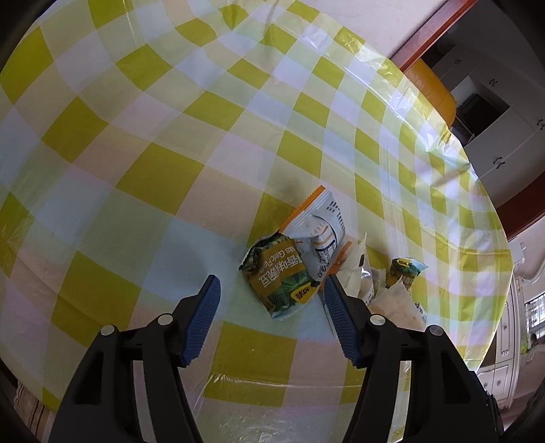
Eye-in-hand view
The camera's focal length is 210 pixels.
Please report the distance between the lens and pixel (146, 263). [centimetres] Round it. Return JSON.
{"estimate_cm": 12}
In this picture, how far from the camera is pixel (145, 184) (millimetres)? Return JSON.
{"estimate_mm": 138}
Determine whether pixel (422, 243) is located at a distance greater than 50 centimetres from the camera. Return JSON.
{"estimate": false}
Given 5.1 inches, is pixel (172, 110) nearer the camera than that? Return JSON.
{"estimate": false}
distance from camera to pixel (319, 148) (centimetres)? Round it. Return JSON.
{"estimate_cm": 26}
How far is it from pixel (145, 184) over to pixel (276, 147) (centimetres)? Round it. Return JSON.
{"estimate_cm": 14}
